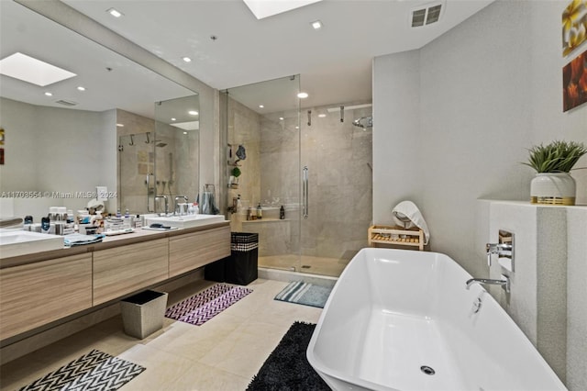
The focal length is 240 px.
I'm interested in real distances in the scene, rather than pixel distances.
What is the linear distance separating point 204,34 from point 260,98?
1.32 metres

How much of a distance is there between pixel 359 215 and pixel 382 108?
68.8 inches

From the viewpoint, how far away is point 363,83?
348cm

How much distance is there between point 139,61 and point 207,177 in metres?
1.53

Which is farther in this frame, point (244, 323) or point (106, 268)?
point (244, 323)

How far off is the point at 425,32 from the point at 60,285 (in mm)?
3561

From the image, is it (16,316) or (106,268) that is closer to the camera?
(16,316)

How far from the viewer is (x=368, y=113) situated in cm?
386

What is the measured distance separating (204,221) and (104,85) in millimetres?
1596

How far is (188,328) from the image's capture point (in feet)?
6.90

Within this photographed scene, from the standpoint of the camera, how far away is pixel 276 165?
12.3 ft

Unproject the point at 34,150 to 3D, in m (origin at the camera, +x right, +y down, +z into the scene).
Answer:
(-1.93, -0.33, 1.81)

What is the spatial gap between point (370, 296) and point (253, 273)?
1616mm

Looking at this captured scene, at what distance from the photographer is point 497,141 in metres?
1.97

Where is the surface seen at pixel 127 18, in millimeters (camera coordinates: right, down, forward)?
(-1422, -1516, 2084)

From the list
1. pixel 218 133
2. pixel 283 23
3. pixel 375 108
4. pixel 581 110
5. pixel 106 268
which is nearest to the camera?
pixel 581 110

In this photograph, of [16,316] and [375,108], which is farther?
[375,108]

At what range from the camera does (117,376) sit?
5.02 feet

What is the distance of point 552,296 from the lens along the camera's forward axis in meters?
1.08

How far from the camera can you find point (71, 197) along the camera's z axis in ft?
6.72

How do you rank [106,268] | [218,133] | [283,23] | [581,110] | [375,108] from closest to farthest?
[581,110] → [106,268] → [283,23] → [375,108] → [218,133]

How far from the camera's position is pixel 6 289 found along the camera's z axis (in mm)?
1275

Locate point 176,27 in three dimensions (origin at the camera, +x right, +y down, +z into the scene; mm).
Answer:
(-1073, -1536, 2227)
